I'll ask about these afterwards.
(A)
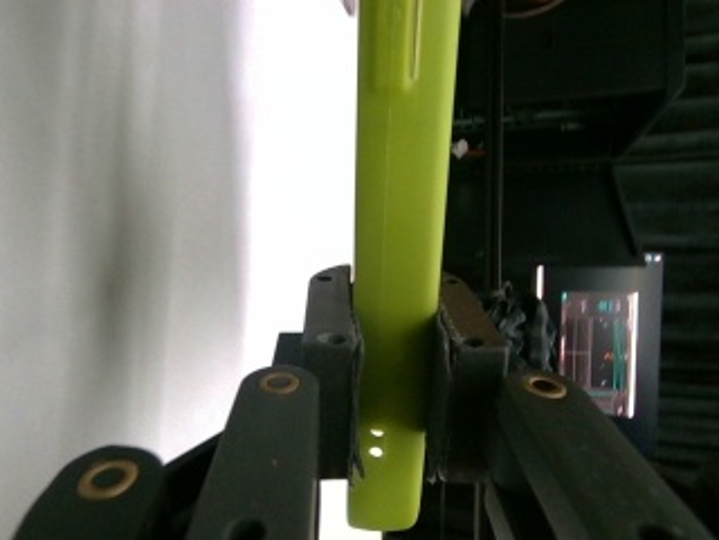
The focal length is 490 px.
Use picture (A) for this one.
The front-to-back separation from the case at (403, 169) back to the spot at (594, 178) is 136.6 centimeters.
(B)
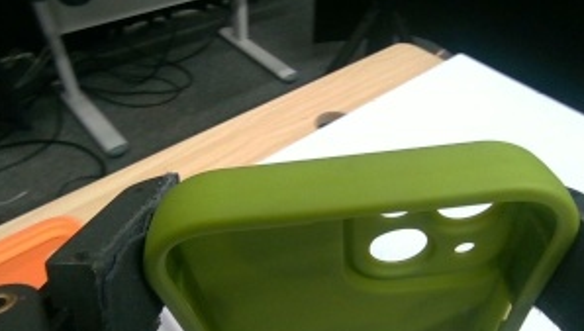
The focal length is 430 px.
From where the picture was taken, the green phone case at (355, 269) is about 8.6 centimeters away.
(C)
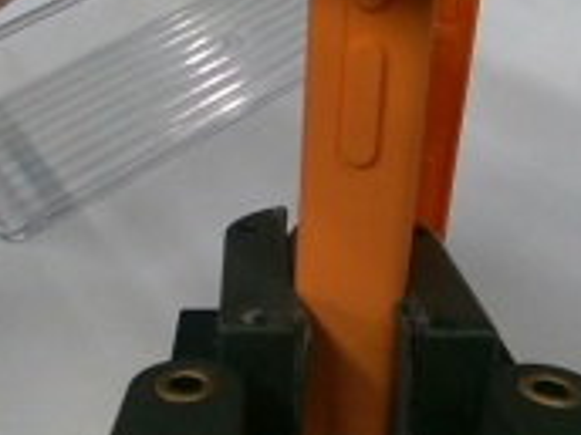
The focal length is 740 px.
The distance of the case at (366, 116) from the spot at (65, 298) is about 18.4 centimeters.
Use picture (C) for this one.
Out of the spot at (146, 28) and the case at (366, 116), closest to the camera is the case at (366, 116).
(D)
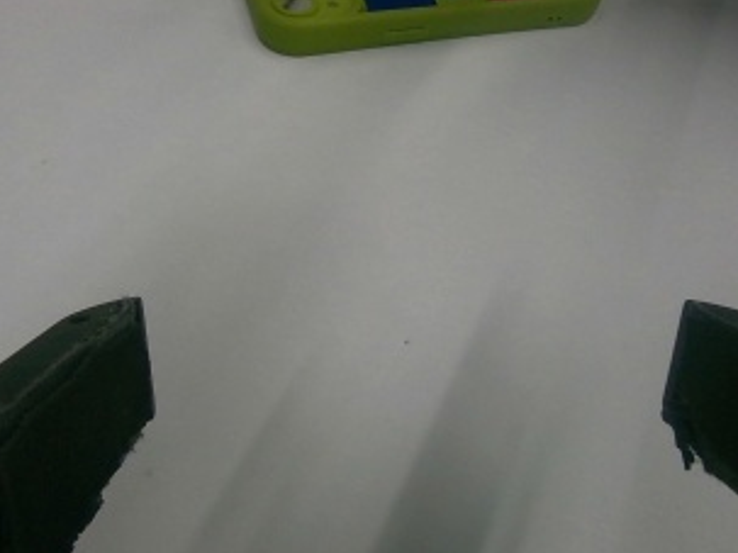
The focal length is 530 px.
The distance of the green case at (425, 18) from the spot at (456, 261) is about 10.9 centimeters.
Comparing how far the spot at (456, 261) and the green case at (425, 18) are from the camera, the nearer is the spot at (456, 261).
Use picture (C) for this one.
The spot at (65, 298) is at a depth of 23.4 centimeters.
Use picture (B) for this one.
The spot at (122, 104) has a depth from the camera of 163.7 centimeters.
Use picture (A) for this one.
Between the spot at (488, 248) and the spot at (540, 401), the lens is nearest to the spot at (540, 401).
